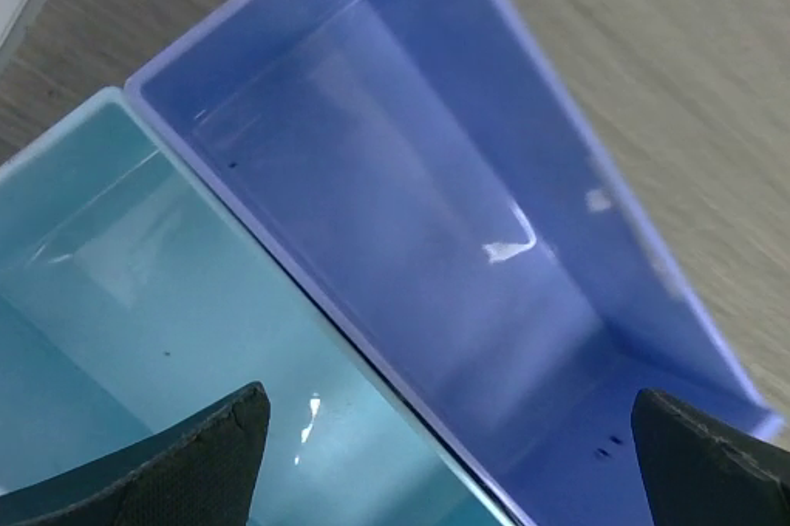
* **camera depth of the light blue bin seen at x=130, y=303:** 19.0cm.
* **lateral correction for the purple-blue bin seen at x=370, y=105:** Left.
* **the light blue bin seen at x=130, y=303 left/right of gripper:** Left.
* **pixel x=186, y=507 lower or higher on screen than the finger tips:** Lower.
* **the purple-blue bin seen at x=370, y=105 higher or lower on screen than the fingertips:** Higher.
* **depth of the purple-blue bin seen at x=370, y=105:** 19.8cm.
